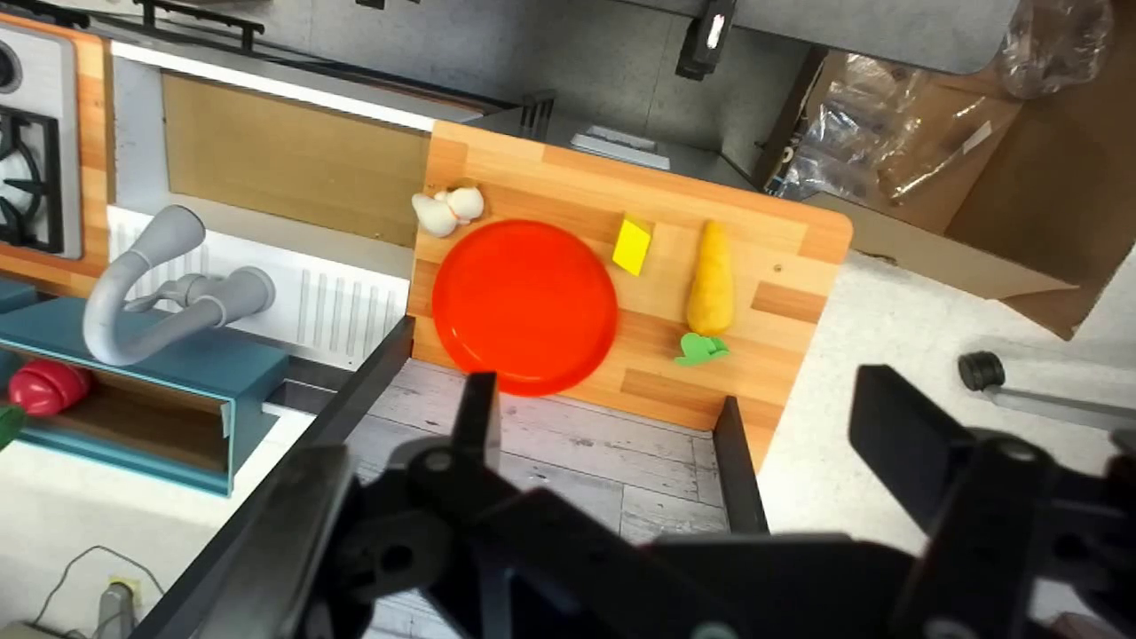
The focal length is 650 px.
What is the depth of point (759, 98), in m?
1.14
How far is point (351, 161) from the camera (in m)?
0.72
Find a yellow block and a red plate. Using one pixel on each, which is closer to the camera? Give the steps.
Yellow block: pixel (632, 246), depth: about 58.3 cm
Red plate: pixel (524, 306), depth: about 65.0 cm
Depths: 58.3 < 65.0
Answer: yellow block
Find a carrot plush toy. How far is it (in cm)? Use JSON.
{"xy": [711, 282], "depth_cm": 59.6}
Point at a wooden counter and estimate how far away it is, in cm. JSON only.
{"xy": [656, 372], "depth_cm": 66.1}
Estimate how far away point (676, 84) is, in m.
1.15
